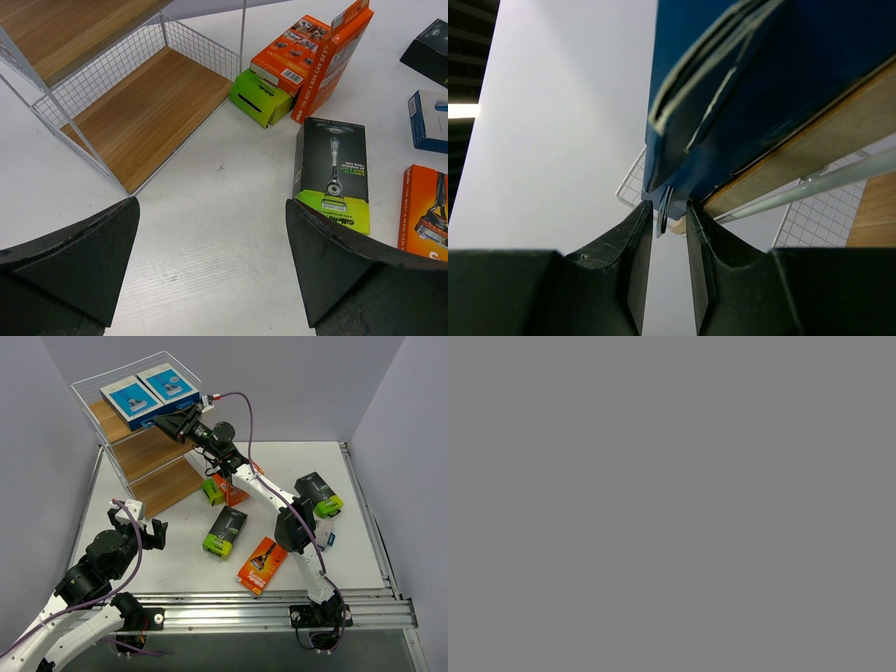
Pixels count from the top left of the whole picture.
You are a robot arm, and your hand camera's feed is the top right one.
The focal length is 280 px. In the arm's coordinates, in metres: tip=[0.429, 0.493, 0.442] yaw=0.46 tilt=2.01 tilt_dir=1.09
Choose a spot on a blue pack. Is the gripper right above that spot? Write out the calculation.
Blue pack: pixel (763, 63)
Where the gripper would land: (668, 203)
Error right in the image ≈ 0.026 m
Error up in the image ≈ -0.110 m, ignoring height (the point only appears above the landing spot because of the viewpoint)
Image right, in the arm's axes = (cos(yaw), sin(yaw)) = (cos(0.46), sin(0.46)) = (0.896, 0.444)
Image up, in the arm's axes = (-sin(yaw), cos(yaw)) = (-0.444, 0.896)
Move = error right × image right + error up × image up = 0.026 × (0.896, 0.444) + (-0.110) × (-0.444, 0.896) = (0.072, -0.087) m
New position = tip + move = (0.429, 0.493) + (0.072, -0.087) = (0.501, 0.406) m
Distance to move = √(0.072² + (-0.087)²) = 0.113 m
Lined up (within 0.02 m)? 0.113 ≥ 0.02, so no
